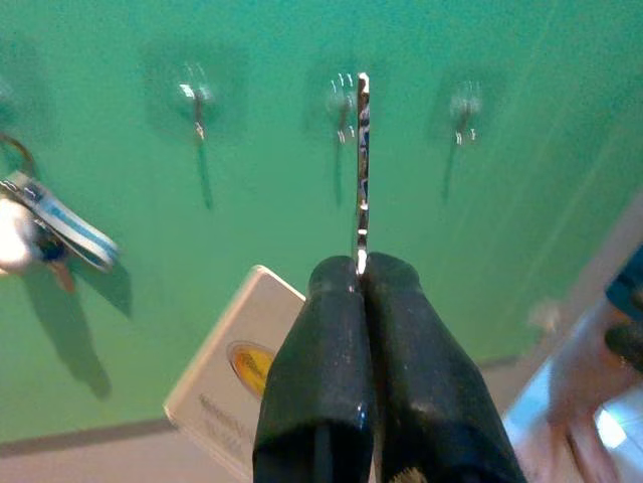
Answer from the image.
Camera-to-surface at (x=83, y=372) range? 336 millimetres
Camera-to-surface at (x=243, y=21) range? 207 millimetres
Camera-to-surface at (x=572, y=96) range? 300 millimetres
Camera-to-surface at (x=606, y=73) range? 295 millimetres
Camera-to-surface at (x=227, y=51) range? 213 millimetres
